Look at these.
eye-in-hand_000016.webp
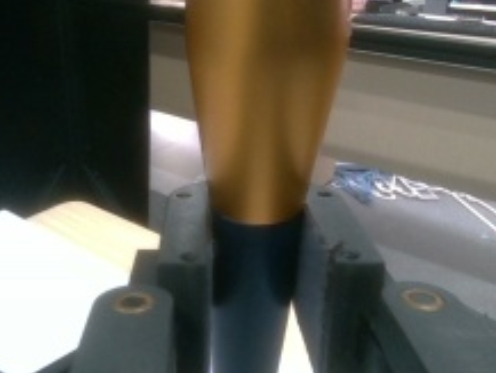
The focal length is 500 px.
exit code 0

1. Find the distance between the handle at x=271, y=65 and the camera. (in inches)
2.7 inches
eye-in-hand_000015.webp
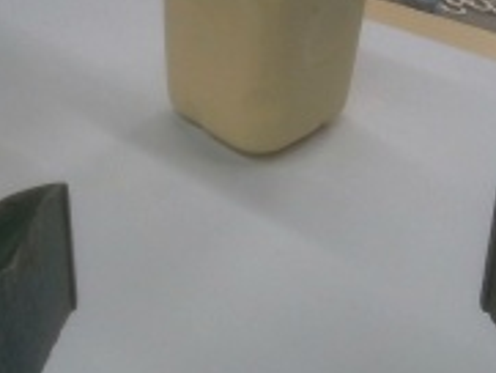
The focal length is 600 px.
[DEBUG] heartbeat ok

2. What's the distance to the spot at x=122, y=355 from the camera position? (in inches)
8.5 inches
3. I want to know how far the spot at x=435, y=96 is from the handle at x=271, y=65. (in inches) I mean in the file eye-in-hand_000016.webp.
57.0 inches
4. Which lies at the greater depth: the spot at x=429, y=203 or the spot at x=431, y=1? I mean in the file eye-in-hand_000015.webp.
the spot at x=431, y=1
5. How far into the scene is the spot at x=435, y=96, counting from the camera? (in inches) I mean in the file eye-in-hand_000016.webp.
55.3 inches
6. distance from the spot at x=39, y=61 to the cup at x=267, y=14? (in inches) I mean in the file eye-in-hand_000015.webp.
7.4 inches
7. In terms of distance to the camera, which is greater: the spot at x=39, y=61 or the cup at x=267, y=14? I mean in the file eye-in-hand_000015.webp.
the spot at x=39, y=61
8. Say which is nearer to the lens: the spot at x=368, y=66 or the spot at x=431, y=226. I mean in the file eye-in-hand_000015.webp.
the spot at x=431, y=226
